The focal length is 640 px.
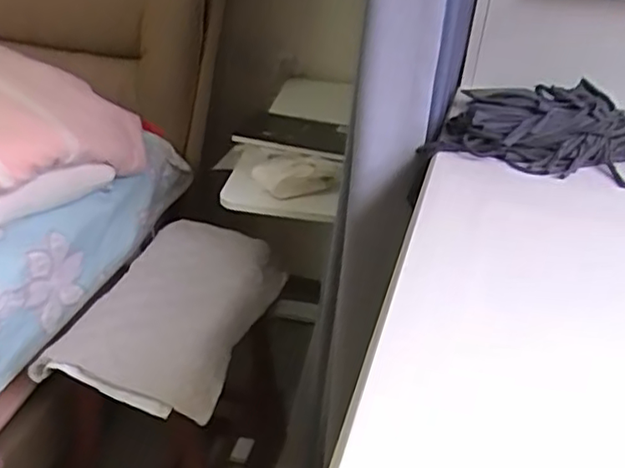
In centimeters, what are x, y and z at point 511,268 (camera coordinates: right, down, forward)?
(34.6, 6.0, 110.8)

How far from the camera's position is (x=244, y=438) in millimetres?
1517

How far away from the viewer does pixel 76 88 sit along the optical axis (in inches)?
52.77

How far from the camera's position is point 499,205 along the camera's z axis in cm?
96.6

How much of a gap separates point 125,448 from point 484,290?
28.59 inches

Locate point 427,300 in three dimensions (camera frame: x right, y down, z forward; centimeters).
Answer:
(22.6, 13.1, 125.5)

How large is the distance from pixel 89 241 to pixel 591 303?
978 mm

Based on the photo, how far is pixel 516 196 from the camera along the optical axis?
3.075 ft

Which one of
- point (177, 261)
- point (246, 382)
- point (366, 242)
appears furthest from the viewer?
point (246, 382)

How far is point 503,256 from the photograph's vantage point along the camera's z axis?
1088 mm

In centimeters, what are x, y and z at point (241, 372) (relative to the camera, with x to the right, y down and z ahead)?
(-16.4, 32.1, 148.2)

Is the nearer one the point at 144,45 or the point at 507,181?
the point at 507,181

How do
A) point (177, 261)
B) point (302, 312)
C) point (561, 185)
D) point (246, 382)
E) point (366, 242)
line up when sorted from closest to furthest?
1. point (561, 185)
2. point (366, 242)
3. point (177, 261)
4. point (246, 382)
5. point (302, 312)

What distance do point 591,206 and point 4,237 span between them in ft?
3.260

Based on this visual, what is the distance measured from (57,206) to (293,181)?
506 mm

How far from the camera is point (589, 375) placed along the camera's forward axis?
1205 mm

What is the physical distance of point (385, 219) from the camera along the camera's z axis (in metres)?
0.953

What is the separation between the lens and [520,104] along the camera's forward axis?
2.855 feet

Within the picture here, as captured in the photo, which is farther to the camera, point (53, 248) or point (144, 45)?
point (144, 45)

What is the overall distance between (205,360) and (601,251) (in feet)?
2.112

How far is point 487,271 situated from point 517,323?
0.158m

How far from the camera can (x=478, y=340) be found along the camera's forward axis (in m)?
1.279
